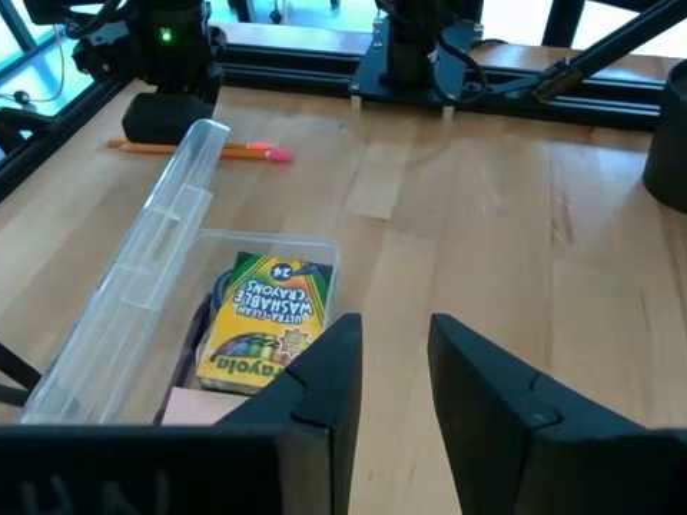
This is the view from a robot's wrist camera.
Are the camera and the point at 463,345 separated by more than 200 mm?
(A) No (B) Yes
A
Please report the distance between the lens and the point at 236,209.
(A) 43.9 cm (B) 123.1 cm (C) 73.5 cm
A
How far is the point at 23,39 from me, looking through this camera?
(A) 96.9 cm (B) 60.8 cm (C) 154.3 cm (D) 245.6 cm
D
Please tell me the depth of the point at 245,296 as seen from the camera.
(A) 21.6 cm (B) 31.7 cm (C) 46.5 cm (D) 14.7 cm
B
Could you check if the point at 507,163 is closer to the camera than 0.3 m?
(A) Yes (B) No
B
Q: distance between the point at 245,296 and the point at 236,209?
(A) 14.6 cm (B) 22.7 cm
A
